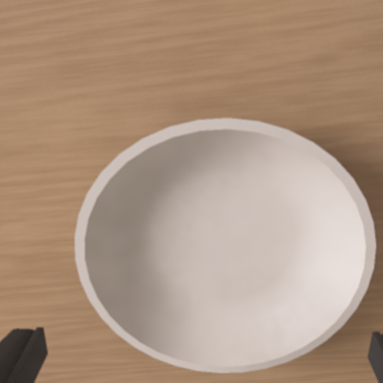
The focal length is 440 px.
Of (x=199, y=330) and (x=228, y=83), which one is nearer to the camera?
(x=228, y=83)

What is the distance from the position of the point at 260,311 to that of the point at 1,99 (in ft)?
0.362

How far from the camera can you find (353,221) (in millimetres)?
129

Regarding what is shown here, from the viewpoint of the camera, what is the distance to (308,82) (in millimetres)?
127

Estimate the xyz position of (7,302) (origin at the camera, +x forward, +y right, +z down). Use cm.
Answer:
(16.9, -6.9, 4.2)

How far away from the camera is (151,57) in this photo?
0.127m

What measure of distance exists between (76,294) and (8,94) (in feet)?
0.247

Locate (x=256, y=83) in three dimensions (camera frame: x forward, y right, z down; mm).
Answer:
(128, 19, -32)

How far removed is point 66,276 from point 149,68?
0.082 metres

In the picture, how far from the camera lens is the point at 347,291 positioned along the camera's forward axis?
0.139 m

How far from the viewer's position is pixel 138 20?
0.123 meters

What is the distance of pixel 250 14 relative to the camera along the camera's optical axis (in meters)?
0.120

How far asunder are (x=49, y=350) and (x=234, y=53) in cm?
13.5

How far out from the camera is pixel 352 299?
0.450ft

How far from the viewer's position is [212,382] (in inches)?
7.11

